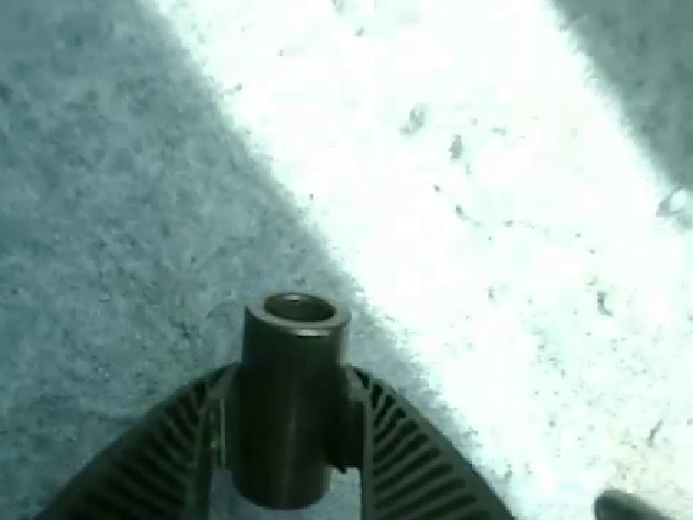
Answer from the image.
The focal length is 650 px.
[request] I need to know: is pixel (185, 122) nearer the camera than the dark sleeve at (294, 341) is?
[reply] no
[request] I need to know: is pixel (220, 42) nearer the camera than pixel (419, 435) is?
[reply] no
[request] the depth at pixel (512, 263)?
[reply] 7.0 inches
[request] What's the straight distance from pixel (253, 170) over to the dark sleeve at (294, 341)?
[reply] 2.7 inches
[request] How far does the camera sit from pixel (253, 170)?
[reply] 6.5 inches
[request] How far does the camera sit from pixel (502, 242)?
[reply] 7.0 inches
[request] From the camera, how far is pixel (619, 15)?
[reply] 6.8 inches
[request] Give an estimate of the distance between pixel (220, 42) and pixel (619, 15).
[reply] 4.1 inches
